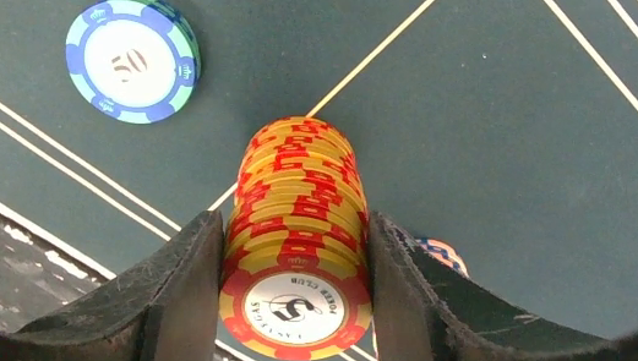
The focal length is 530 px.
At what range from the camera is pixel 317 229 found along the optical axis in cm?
13.3

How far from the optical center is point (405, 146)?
0.619 feet

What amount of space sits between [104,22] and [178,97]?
1.19 inches

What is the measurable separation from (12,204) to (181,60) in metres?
0.104

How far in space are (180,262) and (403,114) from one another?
104mm

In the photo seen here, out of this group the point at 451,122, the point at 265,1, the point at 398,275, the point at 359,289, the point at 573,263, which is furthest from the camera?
the point at 573,263

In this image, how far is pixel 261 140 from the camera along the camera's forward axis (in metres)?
0.174

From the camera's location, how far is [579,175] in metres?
0.194

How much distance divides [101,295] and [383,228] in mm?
68

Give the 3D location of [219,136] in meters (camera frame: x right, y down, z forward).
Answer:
(-0.035, -0.016, 0.188)

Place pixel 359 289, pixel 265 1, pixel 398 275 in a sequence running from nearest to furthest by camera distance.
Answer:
pixel 398 275, pixel 359 289, pixel 265 1

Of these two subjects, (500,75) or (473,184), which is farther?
(473,184)

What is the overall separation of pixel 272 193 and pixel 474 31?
0.082 metres

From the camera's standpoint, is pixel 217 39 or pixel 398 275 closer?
pixel 398 275

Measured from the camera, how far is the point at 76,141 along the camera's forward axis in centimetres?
18.9

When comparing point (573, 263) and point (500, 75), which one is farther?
point (573, 263)

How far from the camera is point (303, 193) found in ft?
0.461

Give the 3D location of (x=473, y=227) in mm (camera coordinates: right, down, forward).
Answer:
(59, 18, 208)

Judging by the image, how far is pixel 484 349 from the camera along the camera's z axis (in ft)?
0.196

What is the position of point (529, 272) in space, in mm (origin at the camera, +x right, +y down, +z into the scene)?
(85, 37, 220)

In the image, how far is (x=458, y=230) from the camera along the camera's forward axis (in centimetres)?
20.9

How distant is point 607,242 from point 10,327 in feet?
0.855

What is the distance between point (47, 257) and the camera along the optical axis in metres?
0.220
